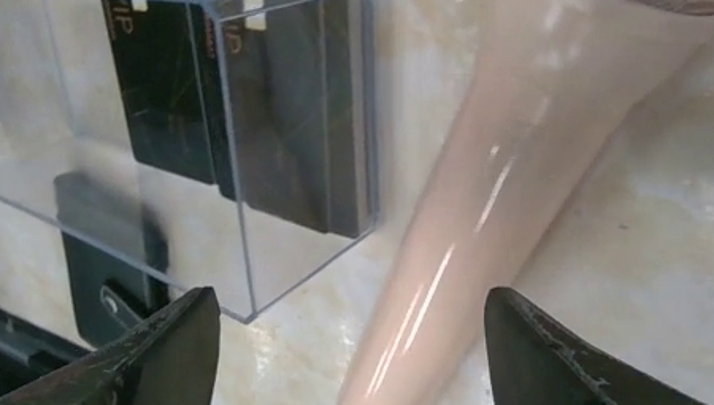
[request] how far apart the spot at 629,62 and the spot at 72,248
[metres] Reply in plain English.
[reply] Estimated: 0.325 m.
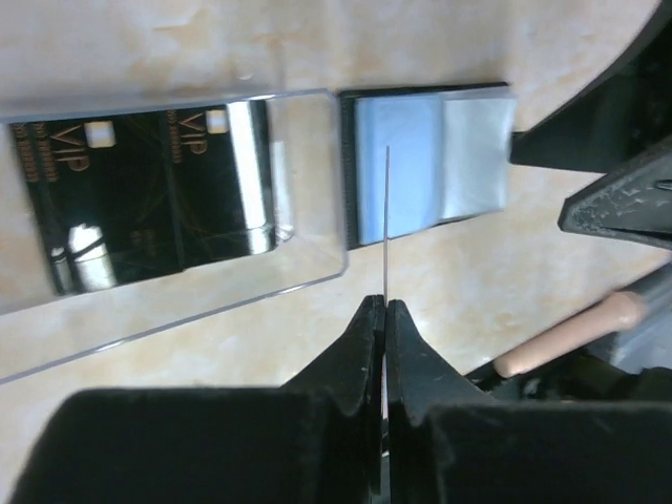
[request] how far apart the spot at 364,261 and the spot at 197,252
[metres] Reply in plain English.
[reply] Estimated: 0.121 m.
